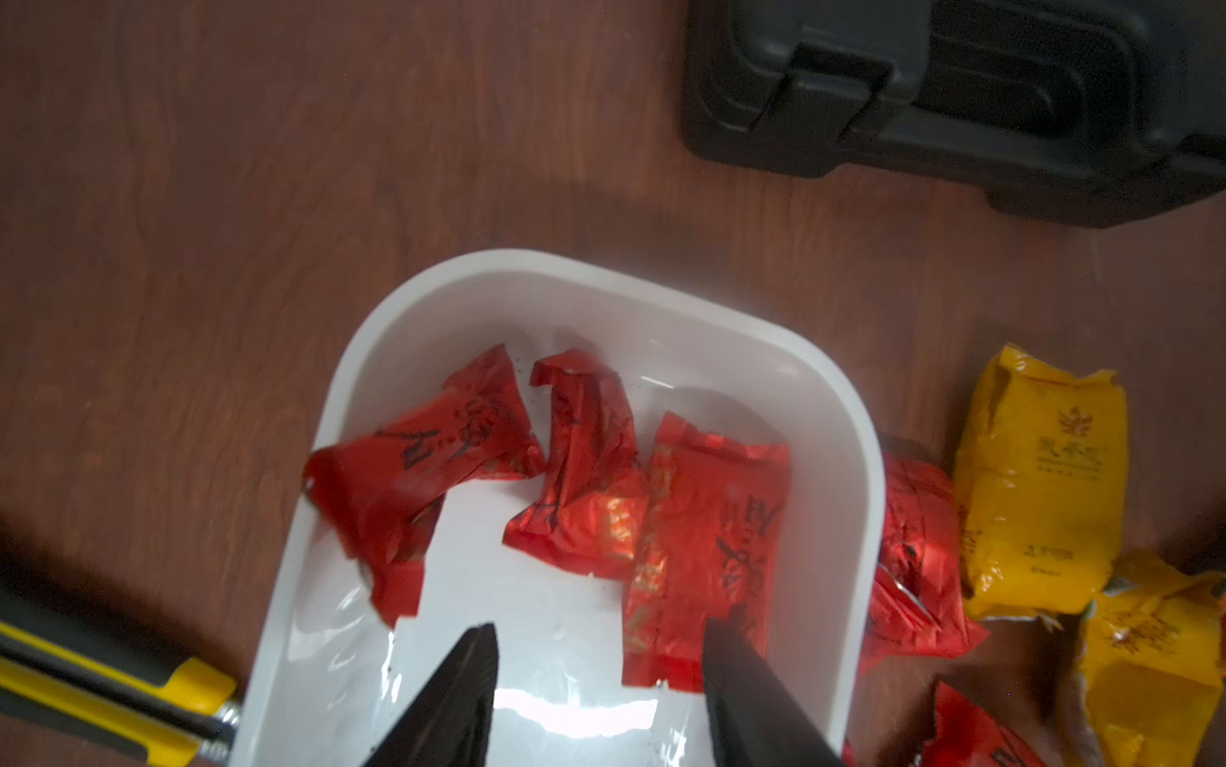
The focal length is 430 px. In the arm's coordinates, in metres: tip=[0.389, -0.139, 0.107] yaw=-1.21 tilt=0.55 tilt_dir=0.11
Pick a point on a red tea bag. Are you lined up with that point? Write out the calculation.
Red tea bag: at (576, 528)
Going straight down, the gripper lands at: (579, 549)
Offset right in the image ~ -0.002 m
Offset up in the image ~ 0.007 m
Image right, in the arm's axes = (cos(yaw), sin(yaw)) = (cos(-1.21), sin(-1.21)) = (0.353, -0.936)
Image up, in the arm's axes = (-sin(yaw), cos(yaw)) = (0.936, 0.353)
Move = offset right * image right + offset up * image up = -0.002 * (0.353, -0.936) + 0.007 * (0.936, 0.353) = (0.006, 0.004) m
Goal = tip + move = (0.389, -0.139) + (0.006, 0.004) = (0.395, -0.135) m
Length of the move = sqrt(0.006**2 + 0.004**2) = 0.007 m
Lined up (within 0.02 m)? 0.007 < 0.02, so yes
